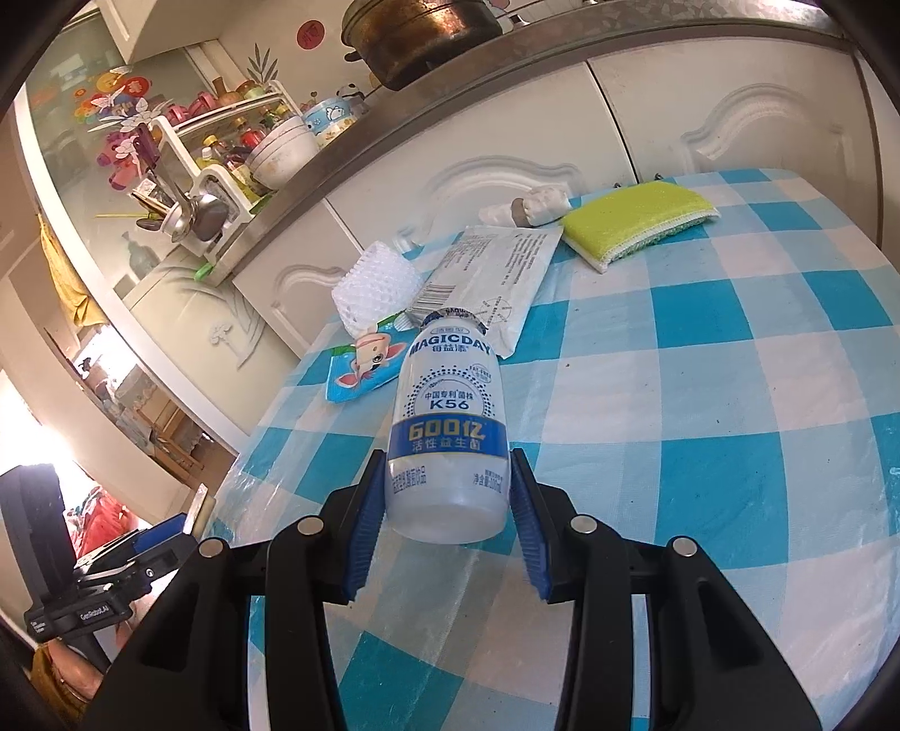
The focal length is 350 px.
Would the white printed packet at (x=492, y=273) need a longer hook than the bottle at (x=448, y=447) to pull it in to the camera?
yes
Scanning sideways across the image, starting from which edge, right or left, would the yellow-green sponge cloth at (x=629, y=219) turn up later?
left
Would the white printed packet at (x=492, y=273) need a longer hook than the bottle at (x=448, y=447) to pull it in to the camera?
yes
